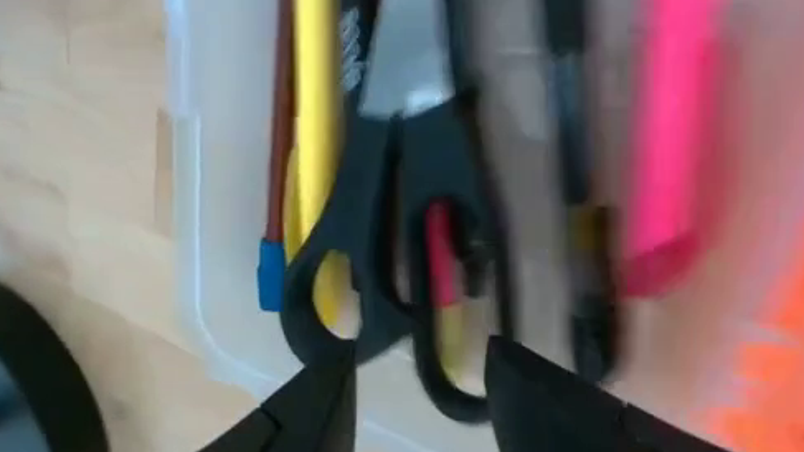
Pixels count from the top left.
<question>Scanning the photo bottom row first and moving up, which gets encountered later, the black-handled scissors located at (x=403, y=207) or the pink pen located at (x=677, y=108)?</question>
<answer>the pink pen</answer>
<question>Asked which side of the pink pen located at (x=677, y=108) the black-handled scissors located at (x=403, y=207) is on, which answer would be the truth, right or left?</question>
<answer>left</answer>
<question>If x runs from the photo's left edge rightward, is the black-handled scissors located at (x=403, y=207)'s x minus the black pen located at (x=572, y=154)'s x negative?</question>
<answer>yes</answer>
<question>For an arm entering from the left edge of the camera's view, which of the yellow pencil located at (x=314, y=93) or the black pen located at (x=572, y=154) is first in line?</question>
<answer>the yellow pencil</answer>
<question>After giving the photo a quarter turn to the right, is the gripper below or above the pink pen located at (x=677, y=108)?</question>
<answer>above</answer>
